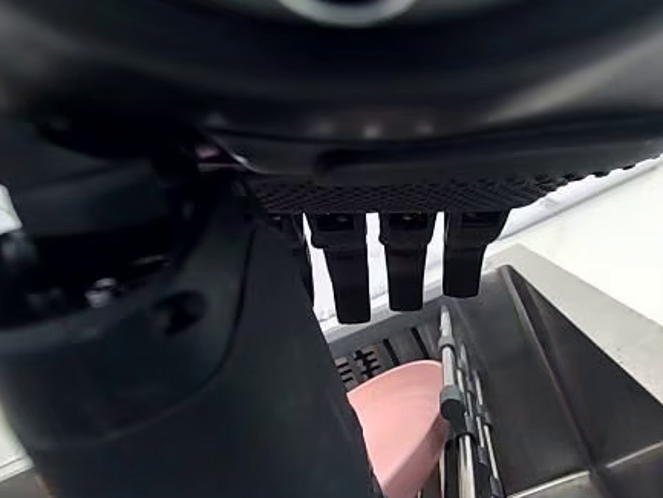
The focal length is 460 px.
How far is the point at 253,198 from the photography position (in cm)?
6.9

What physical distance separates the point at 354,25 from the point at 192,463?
56 millimetres

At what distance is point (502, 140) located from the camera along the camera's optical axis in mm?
62

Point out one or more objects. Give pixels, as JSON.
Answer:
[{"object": "plate", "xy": [398, 428]}]

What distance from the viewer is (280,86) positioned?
54 millimetres

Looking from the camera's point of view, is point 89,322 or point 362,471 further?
point 362,471

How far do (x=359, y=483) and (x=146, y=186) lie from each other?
0.058 meters

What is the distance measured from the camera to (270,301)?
0.218 feet

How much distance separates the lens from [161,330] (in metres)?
0.056

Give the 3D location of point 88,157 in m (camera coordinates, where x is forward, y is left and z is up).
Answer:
(0.057, 0.028, 0.011)

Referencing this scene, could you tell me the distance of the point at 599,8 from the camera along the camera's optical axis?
4.7 cm

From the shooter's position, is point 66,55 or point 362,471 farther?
point 362,471

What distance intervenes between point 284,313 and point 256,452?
0.019 metres

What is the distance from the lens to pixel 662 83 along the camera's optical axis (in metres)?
0.054

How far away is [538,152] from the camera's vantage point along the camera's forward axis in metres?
0.064

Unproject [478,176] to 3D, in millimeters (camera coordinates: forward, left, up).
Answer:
(73, -24, 12)

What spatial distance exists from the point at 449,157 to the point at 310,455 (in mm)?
49
